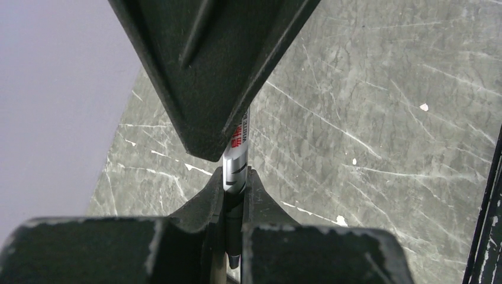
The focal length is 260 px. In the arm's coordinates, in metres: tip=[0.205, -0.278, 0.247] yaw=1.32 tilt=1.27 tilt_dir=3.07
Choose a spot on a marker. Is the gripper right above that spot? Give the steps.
Marker: pixel (235, 151)
Going straight down, the gripper lands at: (333, 208)
Gap right in the picture ≈ 0.027 m (measured in the arm's xy plane; from this camera angle, the point appears left of the landing spot)
Gap up in the picture ≈ -0.003 m
Picture right, in the arm's axes = (cos(yaw), sin(yaw)) = (cos(1.32), sin(1.32)) = (0.248, 0.969)
Picture up, in the arm's axes = (-sin(yaw), cos(yaw)) = (-0.969, 0.248)
Move = gap right · picture right + gap up · picture up = 0.027 · (0.248, 0.969) + (-0.003) · (-0.969, 0.248) = (0.010, 0.025) m
Goal = tip + move = (0.205, -0.278) + (0.010, 0.025) = (0.215, -0.253) m
Length of the move = √(0.010² + 0.025²) = 0.027 m
Lined up (within 0.02 m)? 0.027 ≥ 0.02, so no
